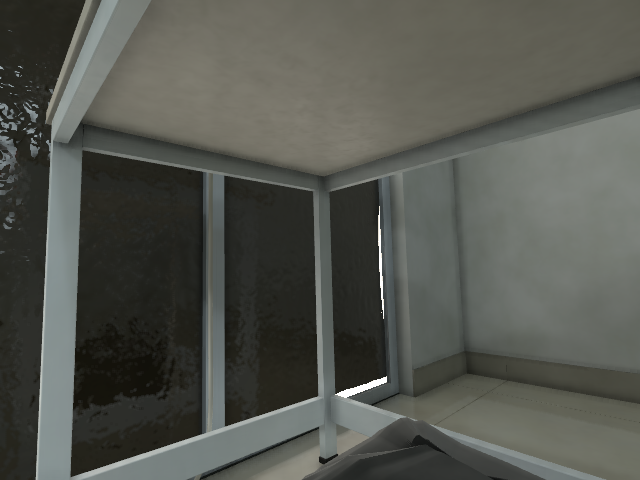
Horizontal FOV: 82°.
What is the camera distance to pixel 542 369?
1431mm

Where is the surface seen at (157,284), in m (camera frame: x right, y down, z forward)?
(-0.367, 0.101, 0.824)

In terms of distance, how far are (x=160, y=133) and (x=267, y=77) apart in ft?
0.91

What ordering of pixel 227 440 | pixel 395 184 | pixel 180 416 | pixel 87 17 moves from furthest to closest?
pixel 395 184
pixel 180 416
pixel 227 440
pixel 87 17

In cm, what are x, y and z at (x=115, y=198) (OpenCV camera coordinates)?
(-43.7, -8.9, 77.9)

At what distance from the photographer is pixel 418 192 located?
150.2 cm

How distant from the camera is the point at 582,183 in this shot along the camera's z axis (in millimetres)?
1373

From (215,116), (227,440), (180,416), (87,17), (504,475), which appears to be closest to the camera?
(87,17)

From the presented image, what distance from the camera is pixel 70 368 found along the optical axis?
22.04 inches

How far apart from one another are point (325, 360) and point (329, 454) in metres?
0.23

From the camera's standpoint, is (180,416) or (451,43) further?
(180,416)

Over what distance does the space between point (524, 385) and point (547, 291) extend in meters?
0.39

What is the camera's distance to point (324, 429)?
0.89 meters

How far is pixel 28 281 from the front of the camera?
2.185 feet

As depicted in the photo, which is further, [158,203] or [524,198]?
[524,198]

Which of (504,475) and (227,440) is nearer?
(504,475)

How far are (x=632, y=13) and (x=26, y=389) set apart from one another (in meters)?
1.02

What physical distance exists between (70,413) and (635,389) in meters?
1.61

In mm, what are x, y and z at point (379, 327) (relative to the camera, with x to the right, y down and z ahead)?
(224, 329, 1373)

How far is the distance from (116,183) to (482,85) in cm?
72.4

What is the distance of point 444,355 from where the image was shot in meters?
1.53

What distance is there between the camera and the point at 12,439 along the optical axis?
632 millimetres

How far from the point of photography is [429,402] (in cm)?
129.0
